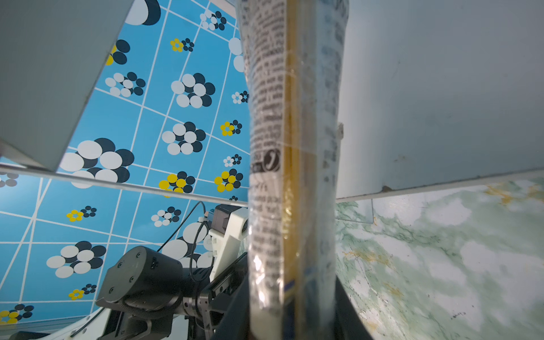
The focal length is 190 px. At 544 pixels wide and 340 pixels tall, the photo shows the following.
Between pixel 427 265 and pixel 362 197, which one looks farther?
pixel 427 265

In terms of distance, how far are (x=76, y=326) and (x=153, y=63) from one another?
1.764 feet

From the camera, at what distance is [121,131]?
51.6 cm

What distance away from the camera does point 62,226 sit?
19.86 inches

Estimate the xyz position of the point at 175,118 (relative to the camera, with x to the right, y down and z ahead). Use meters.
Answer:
(-0.336, -0.132, 0.568)

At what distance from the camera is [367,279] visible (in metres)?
0.269

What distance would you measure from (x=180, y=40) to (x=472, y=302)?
748mm

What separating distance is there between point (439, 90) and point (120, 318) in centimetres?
41.9

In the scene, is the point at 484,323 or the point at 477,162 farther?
the point at 484,323

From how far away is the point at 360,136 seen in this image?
132mm

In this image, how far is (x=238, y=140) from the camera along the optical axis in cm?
67.4

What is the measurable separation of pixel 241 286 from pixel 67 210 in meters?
0.710

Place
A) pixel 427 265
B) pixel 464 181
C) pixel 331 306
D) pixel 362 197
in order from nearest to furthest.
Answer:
1. pixel 331 306
2. pixel 464 181
3. pixel 362 197
4. pixel 427 265

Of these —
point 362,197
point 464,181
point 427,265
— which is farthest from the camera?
point 427,265

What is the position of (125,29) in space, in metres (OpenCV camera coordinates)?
(-0.408, -0.320, 0.475)

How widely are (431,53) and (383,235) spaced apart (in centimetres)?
22.5

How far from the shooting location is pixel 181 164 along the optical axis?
1.980ft

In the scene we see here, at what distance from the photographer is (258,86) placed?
0.201 ft

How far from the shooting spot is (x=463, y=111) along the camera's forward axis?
0.287 ft

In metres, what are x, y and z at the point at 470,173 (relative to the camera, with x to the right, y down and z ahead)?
(0.078, 0.003, 0.081)

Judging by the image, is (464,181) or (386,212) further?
(386,212)

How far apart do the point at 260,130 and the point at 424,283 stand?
0.861 feet

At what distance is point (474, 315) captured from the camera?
17.8 centimetres
